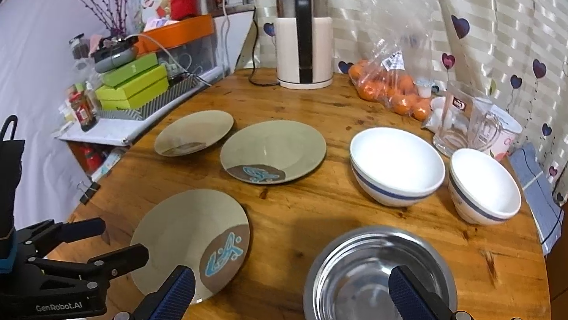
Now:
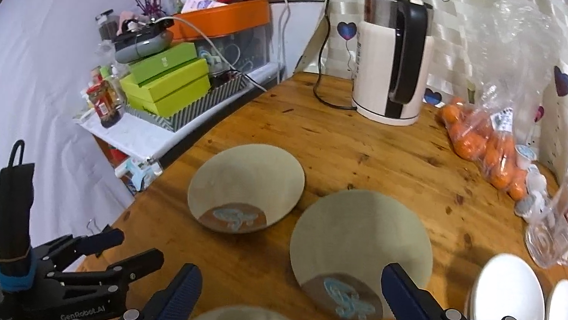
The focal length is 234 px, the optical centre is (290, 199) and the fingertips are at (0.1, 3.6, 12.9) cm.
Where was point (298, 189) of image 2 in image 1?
[227, 126]
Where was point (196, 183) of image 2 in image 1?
[160, 139]
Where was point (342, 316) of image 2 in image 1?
[254, 182]
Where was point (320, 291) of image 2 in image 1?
[239, 171]
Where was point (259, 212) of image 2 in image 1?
[202, 143]
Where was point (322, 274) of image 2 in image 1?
[241, 165]
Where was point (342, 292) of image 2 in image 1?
[255, 171]
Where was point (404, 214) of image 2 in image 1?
[303, 127]
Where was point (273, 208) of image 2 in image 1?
[211, 139]
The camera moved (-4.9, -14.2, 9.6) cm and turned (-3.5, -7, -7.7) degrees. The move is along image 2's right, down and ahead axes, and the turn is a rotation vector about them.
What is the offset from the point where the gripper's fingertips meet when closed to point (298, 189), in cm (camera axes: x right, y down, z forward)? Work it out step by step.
Same point in image 1: (227, 126)
Lens distortion: too large to triangulate
Depth ≈ 27.4 cm
Right of the camera = (x - centre x) * depth / focal length = (298 - 290) * 27.4 / 234 = 0.9 cm
Down from the camera = (y - centre y) * depth / focal length = (189 - 199) * 27.4 / 234 = -1.2 cm
Offset = (right, down, depth) - fingertips = (0.9, -1.2, 27.4) - (0.1, 3.6, 12.9) = (0.8, -4.8, 14.5) cm
Would closing now pinch that exact spot? no
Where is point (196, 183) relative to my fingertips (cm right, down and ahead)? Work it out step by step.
Same point in image 1: (160, 139)
Lens distortion: too large to triangulate
Depth ≈ 29.4 cm
Right of the camera ≈ -12.4 cm
Down from the camera ≈ -2.2 cm
Offset = (right, down, depth) - fingertips = (-12.4, -2.2, 29.4) - (0.1, 3.6, 12.9) = (-12.5, -5.8, 16.5) cm
Would closing now pinch that exact spot? no
